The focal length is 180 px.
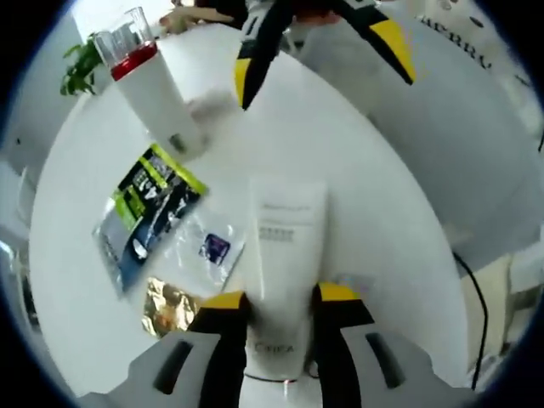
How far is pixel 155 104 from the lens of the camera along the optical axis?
10.3cm

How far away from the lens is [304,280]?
0.104 metres

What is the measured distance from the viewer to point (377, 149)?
0.583 feet

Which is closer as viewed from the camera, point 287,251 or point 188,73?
point 287,251

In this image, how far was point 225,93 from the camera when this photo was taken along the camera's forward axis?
22.3cm

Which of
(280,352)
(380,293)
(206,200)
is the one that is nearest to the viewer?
(280,352)

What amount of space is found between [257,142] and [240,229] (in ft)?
0.305

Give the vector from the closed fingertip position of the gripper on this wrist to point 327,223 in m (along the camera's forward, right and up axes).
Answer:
(0.026, 0.047, 0.033)

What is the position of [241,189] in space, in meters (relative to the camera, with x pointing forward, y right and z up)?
(0.164, -0.031, 0.014)

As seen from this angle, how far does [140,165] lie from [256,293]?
0.207 meters

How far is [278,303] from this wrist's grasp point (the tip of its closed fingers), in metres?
0.029

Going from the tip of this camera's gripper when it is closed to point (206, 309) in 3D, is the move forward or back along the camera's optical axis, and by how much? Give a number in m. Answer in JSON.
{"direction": "back", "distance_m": 0.047}

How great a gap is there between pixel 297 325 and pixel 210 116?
239 mm

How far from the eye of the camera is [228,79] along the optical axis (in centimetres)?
23.9

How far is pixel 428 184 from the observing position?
0.188 metres

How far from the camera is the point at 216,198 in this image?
0.530 ft

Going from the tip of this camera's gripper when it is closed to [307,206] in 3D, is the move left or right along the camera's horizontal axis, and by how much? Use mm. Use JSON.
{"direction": "right", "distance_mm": 24}

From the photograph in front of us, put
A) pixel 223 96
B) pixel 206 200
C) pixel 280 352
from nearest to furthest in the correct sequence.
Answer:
1. pixel 280 352
2. pixel 206 200
3. pixel 223 96

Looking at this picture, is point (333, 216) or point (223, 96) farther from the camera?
point (223, 96)

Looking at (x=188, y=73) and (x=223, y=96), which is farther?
(x=188, y=73)

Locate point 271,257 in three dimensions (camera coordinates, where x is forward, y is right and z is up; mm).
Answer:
(108, -3, -33)

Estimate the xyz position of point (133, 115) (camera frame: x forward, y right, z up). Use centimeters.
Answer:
(23.4, -27.4, 17.0)

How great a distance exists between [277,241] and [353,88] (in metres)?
0.279

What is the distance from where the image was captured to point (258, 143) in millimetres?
183

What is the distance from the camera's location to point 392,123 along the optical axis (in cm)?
22.6

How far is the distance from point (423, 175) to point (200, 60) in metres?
0.489

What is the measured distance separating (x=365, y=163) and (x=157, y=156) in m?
0.239
